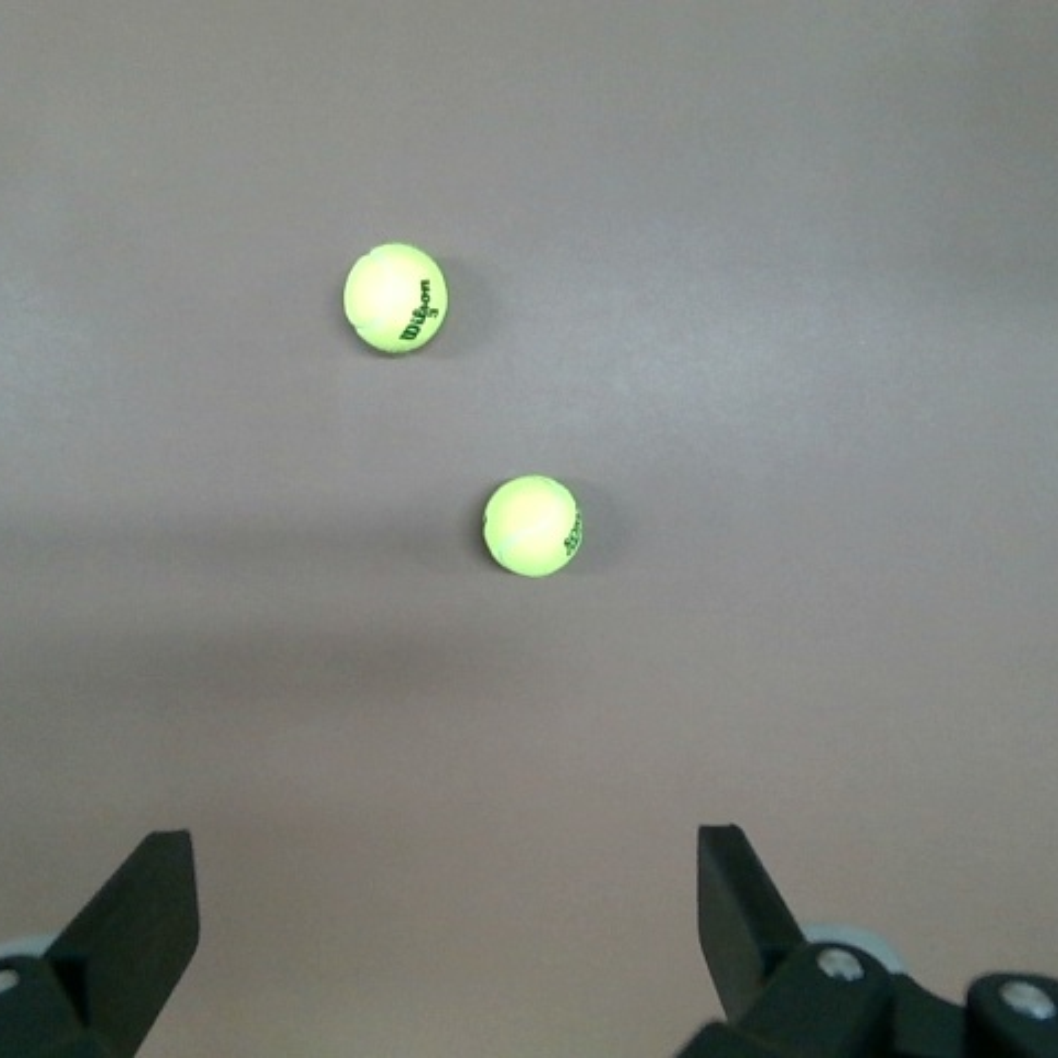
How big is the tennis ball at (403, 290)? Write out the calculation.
True span ≈ 6.8 cm
Endpoints: (359, 335), (434, 260)
Span in pixels = √((434 − 359)² + (335 − 260)²) = 106 px
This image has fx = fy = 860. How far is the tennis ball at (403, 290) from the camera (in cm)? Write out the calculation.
Distance = focal length × true span ÷ span in pixels = 860 × 6.8 ÷ 106 = 55.2 cm
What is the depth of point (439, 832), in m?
0.647
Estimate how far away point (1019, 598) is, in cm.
62.0
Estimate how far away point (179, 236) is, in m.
0.593
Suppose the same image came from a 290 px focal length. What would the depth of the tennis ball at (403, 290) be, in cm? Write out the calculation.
Distance = focal length × true span ÷ span in pixels = 290 × 6.8 ÷ 106 = 18.6 cm
